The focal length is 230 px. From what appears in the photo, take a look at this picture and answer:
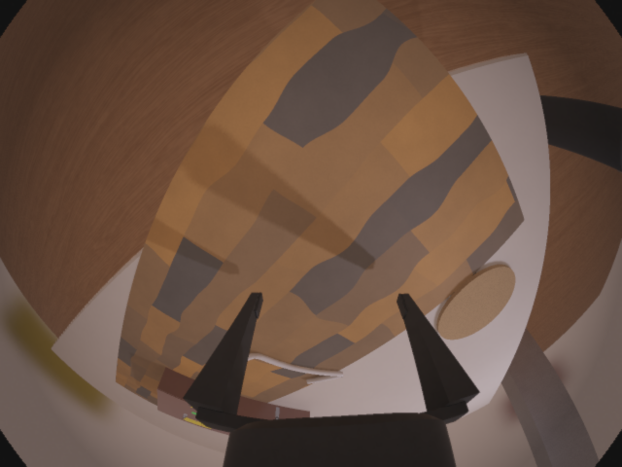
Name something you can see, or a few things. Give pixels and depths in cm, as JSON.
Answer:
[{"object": "coaster", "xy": [476, 302], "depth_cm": 16.1}]

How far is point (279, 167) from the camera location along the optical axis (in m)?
0.112

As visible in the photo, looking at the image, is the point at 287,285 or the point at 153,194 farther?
the point at 153,194

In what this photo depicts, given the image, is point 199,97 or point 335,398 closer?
point 335,398

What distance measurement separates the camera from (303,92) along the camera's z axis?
3.74 inches

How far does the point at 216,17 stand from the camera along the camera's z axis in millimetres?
526

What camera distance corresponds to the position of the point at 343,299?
0.154 meters

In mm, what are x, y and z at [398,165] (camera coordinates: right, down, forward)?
(47, -36, 112)

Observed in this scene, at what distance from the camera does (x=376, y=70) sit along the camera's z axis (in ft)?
0.293

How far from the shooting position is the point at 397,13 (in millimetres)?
531

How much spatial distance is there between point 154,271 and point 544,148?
1.038 ft

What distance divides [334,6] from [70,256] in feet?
6.609

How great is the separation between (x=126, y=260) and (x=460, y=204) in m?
1.460

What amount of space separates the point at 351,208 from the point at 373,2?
117 mm

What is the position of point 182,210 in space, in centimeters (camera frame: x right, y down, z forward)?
(-7.7, -1.4, 12.1)

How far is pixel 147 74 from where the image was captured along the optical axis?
600 mm

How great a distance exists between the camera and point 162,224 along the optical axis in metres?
0.124

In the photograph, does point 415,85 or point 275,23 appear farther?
point 275,23
